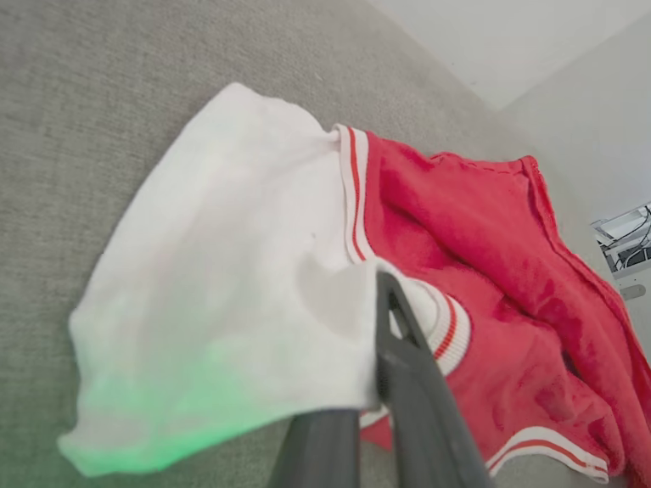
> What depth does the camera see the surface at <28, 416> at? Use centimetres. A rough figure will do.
11 centimetres
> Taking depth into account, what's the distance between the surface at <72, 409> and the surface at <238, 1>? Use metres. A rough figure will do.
0.19 metres
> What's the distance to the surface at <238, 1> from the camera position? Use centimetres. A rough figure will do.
21 centimetres
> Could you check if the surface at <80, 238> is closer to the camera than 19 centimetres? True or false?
True
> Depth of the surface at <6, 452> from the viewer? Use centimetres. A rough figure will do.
10 centimetres
